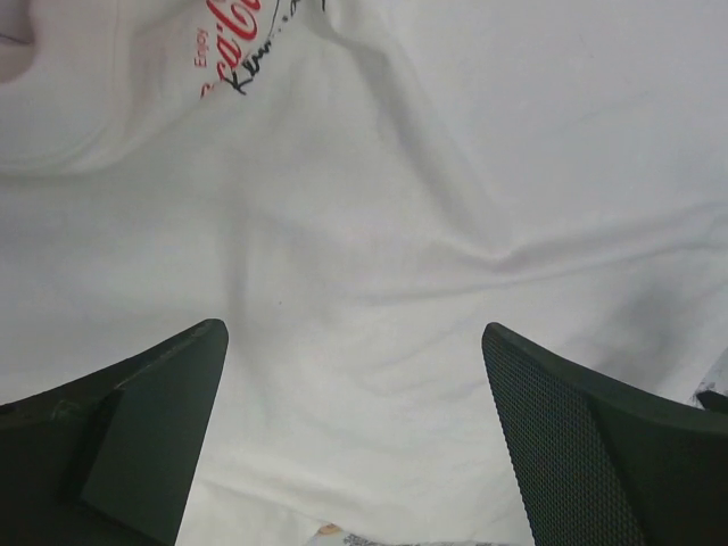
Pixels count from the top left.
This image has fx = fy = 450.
What's the along-axis gap between the gripper tips and the fabric at (411, 173)?
A. 0.100 meters B. 0.170 meters C. 0.491 meters D. 0.289 meters
A
Should the end effector go left or right so it's aligned with the fabric at (411, 173)?
A. left B. right
B
